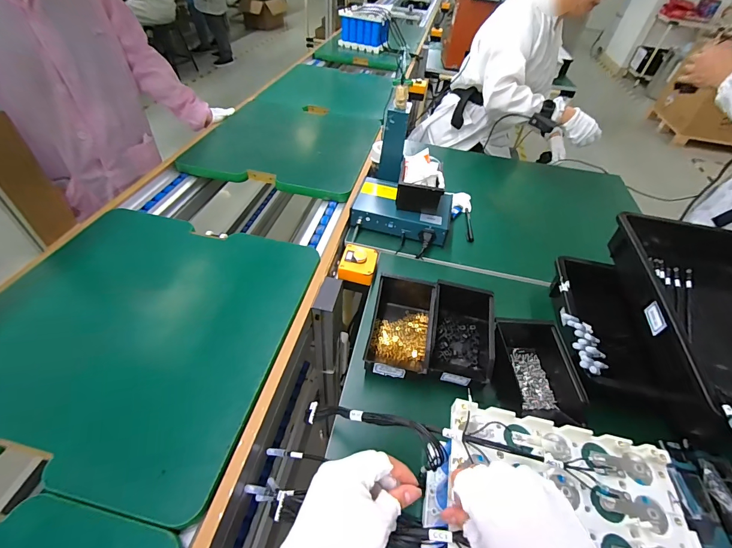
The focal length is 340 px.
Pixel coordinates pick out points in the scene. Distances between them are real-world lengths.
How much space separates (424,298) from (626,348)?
387mm

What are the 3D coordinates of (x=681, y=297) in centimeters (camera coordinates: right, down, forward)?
(58.7, 4.4, 63.6)

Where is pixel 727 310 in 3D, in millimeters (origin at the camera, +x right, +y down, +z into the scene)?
(708, 72, 671)

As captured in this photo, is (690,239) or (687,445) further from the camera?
(690,239)

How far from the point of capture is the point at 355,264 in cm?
70.2

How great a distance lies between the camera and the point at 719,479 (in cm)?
47.2

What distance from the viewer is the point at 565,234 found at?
0.87 metres

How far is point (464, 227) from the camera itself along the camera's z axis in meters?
0.87

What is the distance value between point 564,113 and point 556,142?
0.34 meters

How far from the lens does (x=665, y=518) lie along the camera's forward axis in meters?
0.34

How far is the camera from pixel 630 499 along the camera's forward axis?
0.35 meters

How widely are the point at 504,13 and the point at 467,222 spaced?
2.160 ft

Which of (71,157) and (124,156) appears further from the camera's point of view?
(124,156)

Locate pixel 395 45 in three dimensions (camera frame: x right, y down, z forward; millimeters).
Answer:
(152, -1172, 1753)

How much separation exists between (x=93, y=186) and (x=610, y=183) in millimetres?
1501

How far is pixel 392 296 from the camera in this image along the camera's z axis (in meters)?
0.68

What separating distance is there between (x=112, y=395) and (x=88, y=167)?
2.214ft

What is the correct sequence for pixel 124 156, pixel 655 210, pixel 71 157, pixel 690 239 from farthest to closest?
1. pixel 655 210
2. pixel 124 156
3. pixel 71 157
4. pixel 690 239

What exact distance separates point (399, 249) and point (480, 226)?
0.832 ft

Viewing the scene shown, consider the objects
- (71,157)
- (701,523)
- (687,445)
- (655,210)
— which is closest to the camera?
(701,523)

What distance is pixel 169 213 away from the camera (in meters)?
0.82

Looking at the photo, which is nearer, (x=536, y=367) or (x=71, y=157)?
(x=536, y=367)

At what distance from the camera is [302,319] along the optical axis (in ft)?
1.96
